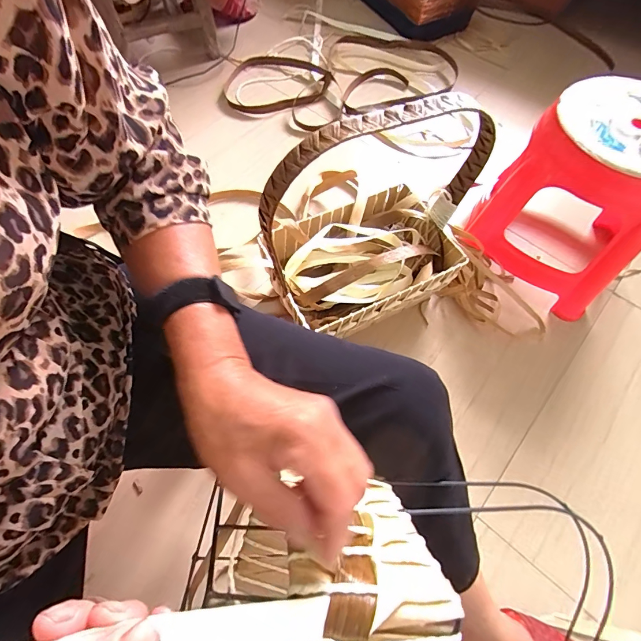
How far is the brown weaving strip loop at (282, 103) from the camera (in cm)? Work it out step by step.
Edge pixels: (226, 81), (334, 80)
True size ≈ 32.8 cm
Apparent size = √((334 - 226)² + (81 - 80)²) = 108 px
Focal length ≈ 370 px
Depth = focal length · true size / apparent size = 370 · 32.8 / 108 = 112.4 cm
